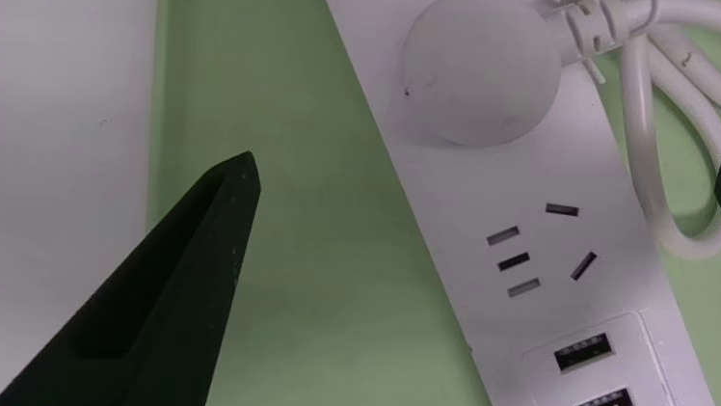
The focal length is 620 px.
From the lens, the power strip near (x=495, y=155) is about 5 inches away.
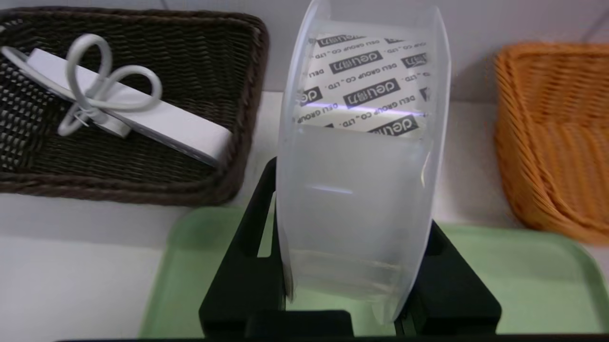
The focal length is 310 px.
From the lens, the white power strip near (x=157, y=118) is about 11 inches away.
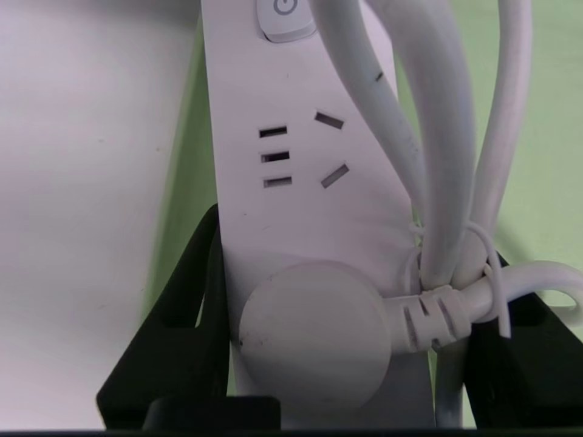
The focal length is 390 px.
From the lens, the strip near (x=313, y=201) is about 4 inches away.
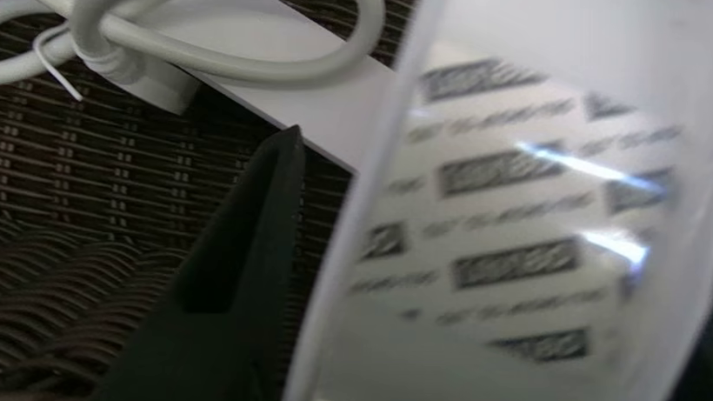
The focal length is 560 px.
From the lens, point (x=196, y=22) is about 6 inches away.
